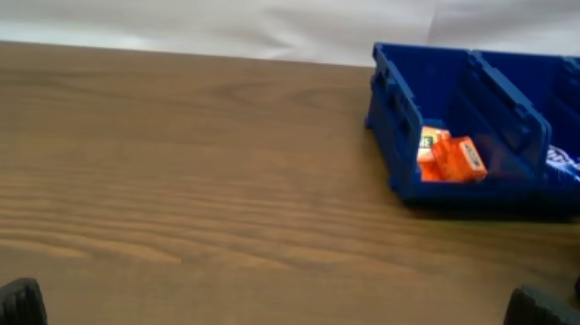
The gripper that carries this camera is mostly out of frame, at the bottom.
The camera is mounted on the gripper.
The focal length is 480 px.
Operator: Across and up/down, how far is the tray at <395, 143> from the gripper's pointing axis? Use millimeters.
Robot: 91 right, then 111 down
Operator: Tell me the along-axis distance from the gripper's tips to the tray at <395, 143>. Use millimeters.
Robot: 293
